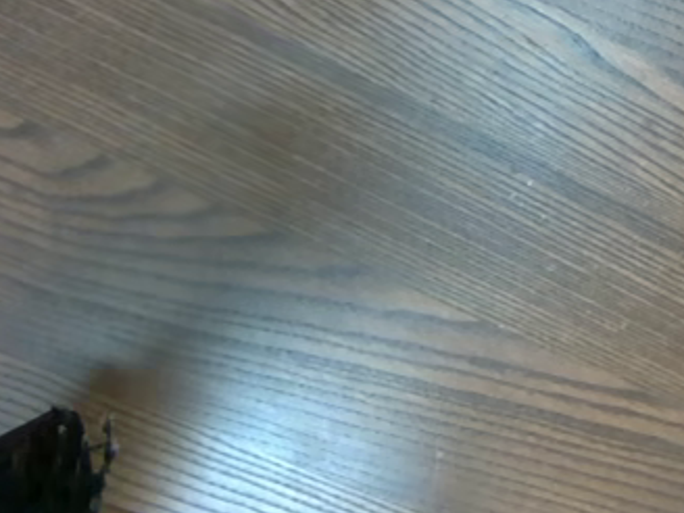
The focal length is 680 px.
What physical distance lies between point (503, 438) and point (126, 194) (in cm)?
24.5

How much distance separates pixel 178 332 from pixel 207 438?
6.4cm

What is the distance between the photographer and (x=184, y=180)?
35.6 centimetres

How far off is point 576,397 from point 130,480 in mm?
254

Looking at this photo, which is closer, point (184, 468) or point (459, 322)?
point (459, 322)

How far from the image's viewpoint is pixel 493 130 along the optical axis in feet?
1.12

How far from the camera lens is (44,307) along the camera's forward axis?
377 mm

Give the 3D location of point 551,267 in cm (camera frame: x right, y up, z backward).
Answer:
(11.4, -0.6, -35.8)

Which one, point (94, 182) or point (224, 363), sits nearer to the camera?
point (94, 182)

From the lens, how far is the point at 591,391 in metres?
0.38

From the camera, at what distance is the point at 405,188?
0.35 metres

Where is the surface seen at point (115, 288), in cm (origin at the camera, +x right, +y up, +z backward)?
(-11.7, -1.6, -37.3)

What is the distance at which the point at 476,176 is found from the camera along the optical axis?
347 mm

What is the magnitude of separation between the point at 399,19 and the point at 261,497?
274 millimetres

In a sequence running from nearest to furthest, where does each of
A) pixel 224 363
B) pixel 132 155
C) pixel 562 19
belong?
pixel 562 19 → pixel 132 155 → pixel 224 363

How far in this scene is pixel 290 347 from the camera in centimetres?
37.7

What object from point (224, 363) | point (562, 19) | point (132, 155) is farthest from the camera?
point (224, 363)

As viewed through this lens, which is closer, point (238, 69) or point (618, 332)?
point (238, 69)

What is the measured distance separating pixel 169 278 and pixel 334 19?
0.16 m

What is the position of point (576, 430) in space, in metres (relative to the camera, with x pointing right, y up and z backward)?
(0.135, -0.100, -0.382)

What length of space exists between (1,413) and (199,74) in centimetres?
21.4

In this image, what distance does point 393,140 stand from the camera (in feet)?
1.13

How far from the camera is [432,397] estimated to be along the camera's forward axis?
38.1 cm
